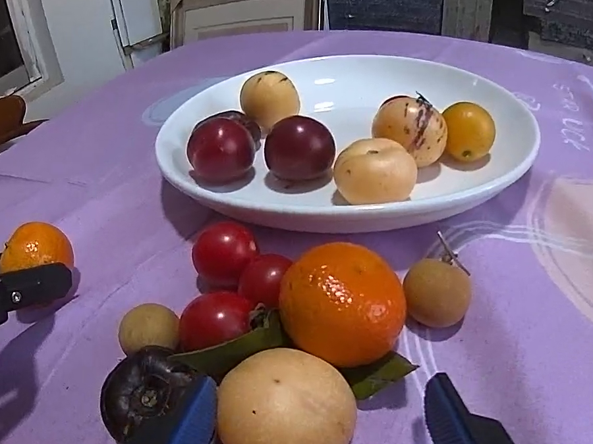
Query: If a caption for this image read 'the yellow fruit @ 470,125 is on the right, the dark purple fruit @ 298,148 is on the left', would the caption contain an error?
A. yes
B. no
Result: B. no
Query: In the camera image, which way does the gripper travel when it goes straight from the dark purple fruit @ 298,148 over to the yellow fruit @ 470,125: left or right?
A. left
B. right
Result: B. right
